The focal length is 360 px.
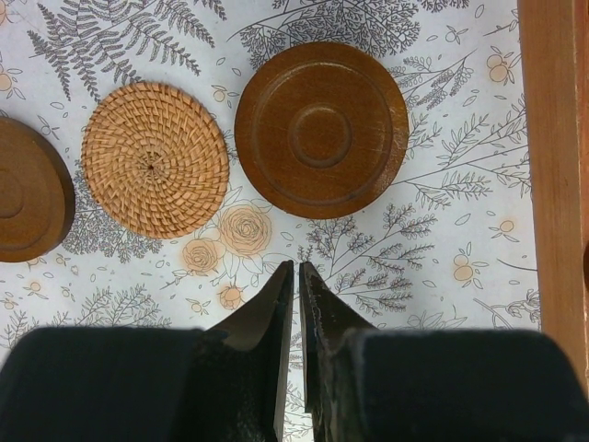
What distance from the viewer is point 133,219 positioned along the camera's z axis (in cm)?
26.1

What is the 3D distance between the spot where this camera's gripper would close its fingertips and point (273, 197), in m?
0.10

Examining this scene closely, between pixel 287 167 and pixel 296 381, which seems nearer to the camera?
pixel 287 167

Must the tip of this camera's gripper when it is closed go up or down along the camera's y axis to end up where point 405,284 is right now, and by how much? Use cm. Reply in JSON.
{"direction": "down", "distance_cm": 2.4}

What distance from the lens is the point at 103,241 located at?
0.27 metres

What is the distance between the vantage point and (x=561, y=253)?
211mm

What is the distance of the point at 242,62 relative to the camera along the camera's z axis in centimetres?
23.0

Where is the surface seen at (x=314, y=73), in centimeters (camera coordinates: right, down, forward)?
(1.0, -9.2, 21.8)

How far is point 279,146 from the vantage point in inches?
9.15

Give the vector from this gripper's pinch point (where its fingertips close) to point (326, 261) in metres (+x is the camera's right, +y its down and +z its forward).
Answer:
(0.021, 0.008, 0.111)

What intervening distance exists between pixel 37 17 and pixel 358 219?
0.827 feet

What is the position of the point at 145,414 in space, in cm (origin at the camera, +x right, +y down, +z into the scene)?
(-1.3, 1.6, 3.0)

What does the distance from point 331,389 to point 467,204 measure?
0.22m

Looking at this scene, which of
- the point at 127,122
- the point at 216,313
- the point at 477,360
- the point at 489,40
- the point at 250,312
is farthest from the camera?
the point at 216,313

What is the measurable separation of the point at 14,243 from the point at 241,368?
12.12 inches

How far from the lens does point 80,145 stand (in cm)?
25.6

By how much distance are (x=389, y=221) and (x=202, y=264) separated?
0.14 meters

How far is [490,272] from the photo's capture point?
0.818 ft

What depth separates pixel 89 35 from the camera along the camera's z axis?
23.5 cm

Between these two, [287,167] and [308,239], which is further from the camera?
[308,239]

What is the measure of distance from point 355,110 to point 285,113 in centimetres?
4.4

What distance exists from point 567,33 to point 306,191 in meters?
0.16

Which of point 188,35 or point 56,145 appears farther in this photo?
point 56,145

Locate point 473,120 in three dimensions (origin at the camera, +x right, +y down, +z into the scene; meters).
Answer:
(0.110, -0.066, 0.225)

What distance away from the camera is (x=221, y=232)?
0.860 feet

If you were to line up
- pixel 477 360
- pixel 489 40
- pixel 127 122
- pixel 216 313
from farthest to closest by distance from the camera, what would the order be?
1. pixel 216 313
2. pixel 127 122
3. pixel 489 40
4. pixel 477 360

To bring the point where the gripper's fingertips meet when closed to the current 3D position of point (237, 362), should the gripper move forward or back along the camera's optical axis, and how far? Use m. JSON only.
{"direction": "back", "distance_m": 0.106}
